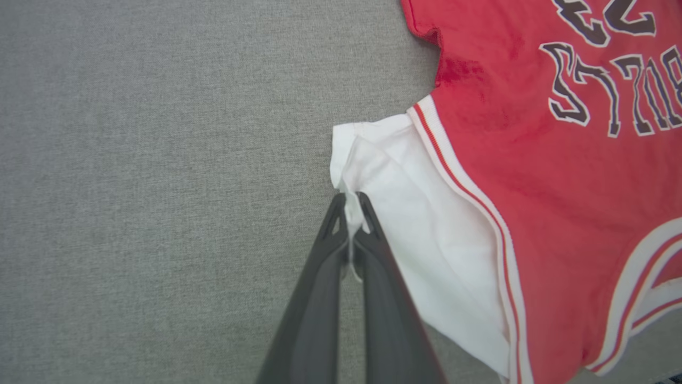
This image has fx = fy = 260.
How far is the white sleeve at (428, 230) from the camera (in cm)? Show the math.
Actual span ≈ 14.6 cm
Edges: (357, 123), (509, 350)
Span in pixels = √((509 − 357)² + (350 − 123)²) = 273 px
Distance = focal length × actual span / span in pixels = 260 × 14.6 / 273 = 13.9 cm
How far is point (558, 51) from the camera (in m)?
0.175
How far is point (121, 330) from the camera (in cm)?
12.5
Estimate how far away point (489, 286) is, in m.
0.138
